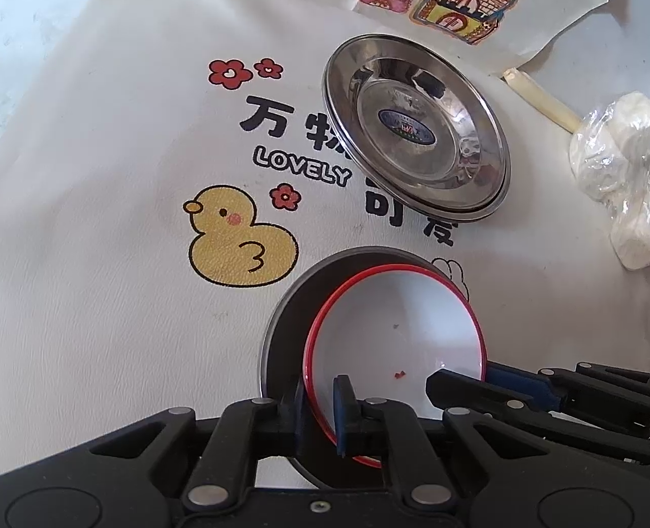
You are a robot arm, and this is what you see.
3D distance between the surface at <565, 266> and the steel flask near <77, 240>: No steel flask in this image.
additional distance the surface at <127, 308> beyond the dark grey plate near <283, 320>: 1.0in.
camera depth of the white printed cloth near <112, 248>: 7.4in.
further back: the surface at <166, 105> or the surface at <138, 283>: The surface at <166, 105>.
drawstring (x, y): No drawstring in this image.
the pale stick depth (from camera): 14.4in.
depth of the surface at <27, 415>: 5.7in.
